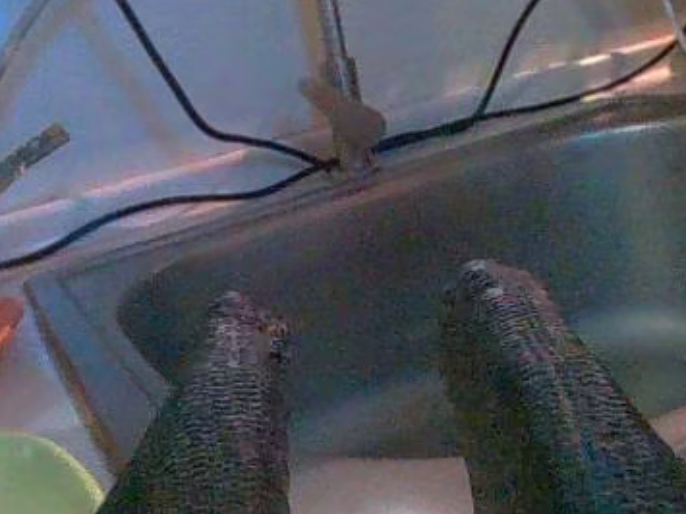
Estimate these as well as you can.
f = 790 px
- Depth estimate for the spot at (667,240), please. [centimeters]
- About 61.0 cm.
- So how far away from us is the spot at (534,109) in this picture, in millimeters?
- The spot at (534,109) sits about 712 mm away.
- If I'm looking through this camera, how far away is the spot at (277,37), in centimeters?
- Looks like 58.1 cm.
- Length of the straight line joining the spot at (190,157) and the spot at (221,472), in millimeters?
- Approximately 522 mm.
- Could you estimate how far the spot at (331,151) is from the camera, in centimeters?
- Roughly 61.4 cm from the viewpoint.
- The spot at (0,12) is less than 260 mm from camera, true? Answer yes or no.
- No.
